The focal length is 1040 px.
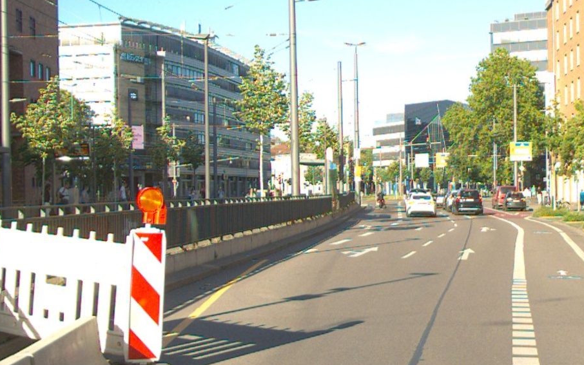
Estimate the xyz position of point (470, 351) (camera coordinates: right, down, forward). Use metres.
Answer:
(1.80, 1.62, 10.35)

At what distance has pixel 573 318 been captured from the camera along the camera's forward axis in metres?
13.2

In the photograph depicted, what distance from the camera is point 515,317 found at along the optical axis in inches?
523

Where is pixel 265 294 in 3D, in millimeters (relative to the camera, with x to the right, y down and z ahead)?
(-417, 1696, 16697)

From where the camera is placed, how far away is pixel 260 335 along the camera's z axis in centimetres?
1175

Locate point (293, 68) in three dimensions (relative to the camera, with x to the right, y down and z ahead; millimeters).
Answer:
(72, -4281, 41492)

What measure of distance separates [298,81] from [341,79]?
98.7 feet

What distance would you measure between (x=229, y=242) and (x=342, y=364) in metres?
15.4

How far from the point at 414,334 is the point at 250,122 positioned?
958 inches

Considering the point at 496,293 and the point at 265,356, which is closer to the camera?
the point at 265,356

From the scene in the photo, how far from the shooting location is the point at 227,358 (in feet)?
32.7

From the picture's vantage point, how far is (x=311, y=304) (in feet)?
49.1

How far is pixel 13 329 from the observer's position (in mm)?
9948

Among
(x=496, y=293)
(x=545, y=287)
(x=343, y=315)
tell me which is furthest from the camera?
(x=545, y=287)

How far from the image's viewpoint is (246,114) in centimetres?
3549

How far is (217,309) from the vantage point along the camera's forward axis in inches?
574

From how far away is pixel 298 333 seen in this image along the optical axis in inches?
466

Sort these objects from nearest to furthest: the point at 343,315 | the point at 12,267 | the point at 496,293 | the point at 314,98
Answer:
1. the point at 12,267
2. the point at 343,315
3. the point at 496,293
4. the point at 314,98

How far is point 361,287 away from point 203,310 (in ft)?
14.7

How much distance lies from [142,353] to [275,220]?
2475 centimetres

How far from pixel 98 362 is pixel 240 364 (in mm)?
1571

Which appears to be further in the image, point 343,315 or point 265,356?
point 343,315

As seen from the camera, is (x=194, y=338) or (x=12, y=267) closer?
(x=12, y=267)
